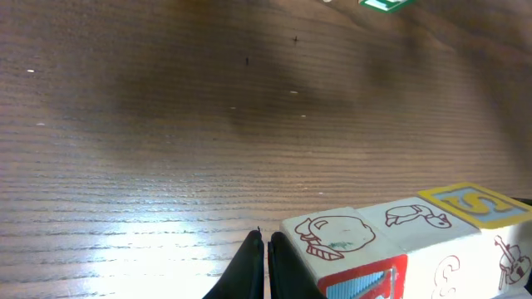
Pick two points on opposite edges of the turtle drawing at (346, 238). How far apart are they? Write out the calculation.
Real size ≈ 2.3 cm
Endpoints: (300, 238), (375, 238)
Size in pixels = 375 − 300 = 75 px
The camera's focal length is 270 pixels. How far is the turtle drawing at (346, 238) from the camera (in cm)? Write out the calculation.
Distance from the camera = focal length × real size / size in pixels = 270 × 2.3 / 75 = 8.3 cm
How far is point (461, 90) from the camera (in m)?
0.246
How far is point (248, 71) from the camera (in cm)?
17.3
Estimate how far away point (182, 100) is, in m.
0.160
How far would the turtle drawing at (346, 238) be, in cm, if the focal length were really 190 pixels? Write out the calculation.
Distance from the camera = focal length × real size / size in pixels = 190 × 2.3 / 75 = 5.8 cm
